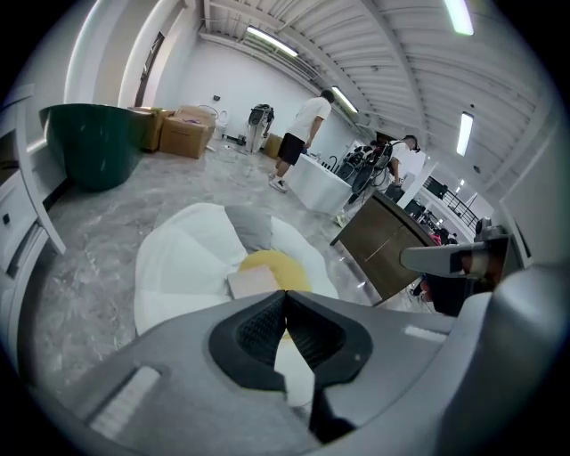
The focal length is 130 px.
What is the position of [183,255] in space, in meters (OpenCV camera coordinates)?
(-0.338, 0.097, 0.388)

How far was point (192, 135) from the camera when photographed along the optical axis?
4.244 ft

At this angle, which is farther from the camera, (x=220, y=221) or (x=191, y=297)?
(x=220, y=221)

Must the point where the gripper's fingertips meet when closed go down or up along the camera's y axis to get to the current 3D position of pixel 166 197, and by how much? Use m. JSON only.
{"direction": "up", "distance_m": 0.282}

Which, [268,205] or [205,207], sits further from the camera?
[268,205]

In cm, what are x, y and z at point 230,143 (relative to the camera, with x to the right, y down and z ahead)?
(-132.4, -207.6, 293.1)

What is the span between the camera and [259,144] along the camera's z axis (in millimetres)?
3132

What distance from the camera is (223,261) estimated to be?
1.605 ft

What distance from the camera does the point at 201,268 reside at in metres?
0.410

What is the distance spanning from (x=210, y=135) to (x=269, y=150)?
2.104 metres

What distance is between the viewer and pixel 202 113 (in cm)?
141.0

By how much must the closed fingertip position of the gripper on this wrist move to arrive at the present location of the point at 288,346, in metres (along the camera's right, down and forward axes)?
(0.010, 0.384, 0.286)

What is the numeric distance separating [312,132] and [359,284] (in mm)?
1820

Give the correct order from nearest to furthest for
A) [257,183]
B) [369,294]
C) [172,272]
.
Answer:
[172,272] < [369,294] < [257,183]

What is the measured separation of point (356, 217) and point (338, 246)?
42.8 cm

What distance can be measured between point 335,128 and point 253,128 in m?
3.200

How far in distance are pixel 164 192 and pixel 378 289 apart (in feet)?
6.342

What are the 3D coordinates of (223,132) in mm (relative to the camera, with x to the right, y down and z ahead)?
(-1544, -2432, 2875)

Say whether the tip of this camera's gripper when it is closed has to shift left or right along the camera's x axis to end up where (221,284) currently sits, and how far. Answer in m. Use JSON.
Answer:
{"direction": "left", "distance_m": 0.226}

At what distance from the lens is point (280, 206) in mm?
1548

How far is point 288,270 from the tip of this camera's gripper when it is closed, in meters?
0.500

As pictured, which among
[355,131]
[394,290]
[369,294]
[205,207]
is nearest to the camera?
[205,207]

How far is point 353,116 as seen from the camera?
351.0 centimetres

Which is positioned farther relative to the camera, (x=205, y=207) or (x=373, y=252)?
(x=373, y=252)

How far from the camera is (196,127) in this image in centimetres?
125.1

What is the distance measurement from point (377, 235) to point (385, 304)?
739 millimetres

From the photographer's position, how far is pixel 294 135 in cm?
153.4
